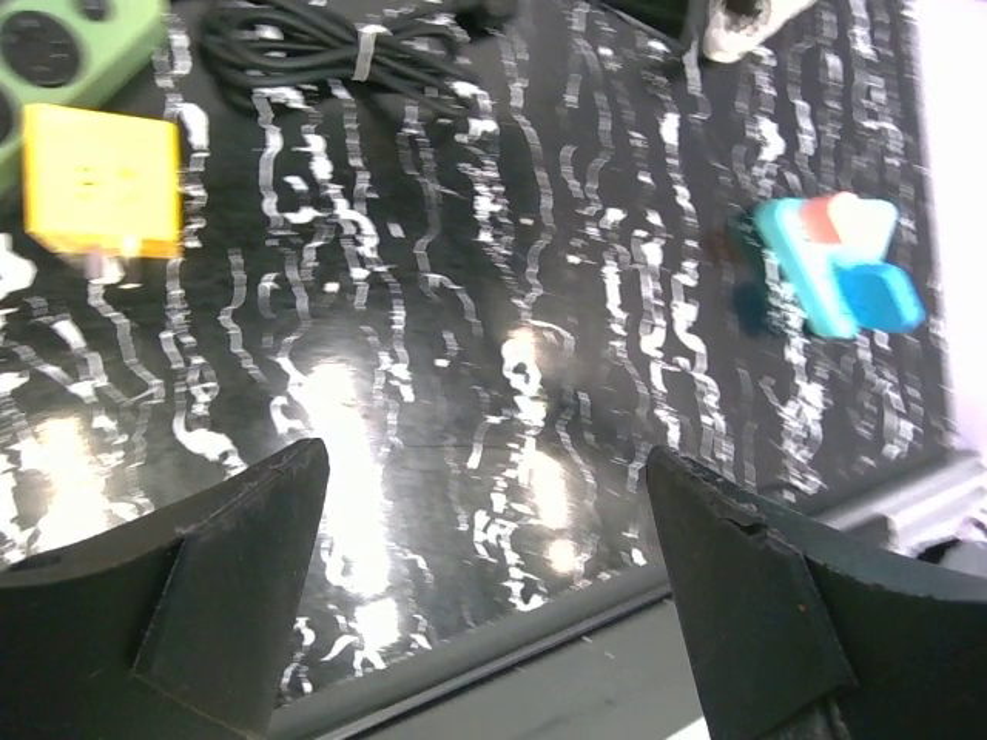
If objects in the photo were listed from top to bottom, which of the green power strip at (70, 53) or the yellow cube adaptor would come later?
A) the green power strip
B) the yellow cube adaptor
B)
If the yellow cube adaptor were pushed directly toward the centre of the photo, which way would it move in the image, left or right?
A) left
B) right
B)
To tow the green power strip toward the nearer side edge of the picture, do you pull it right?
A) no
B) yes
A)
Sorting by position in the frame with the highest in the image listed first, which of the green power strip or the yellow cube adaptor comes first?
A) the green power strip
B) the yellow cube adaptor
A)
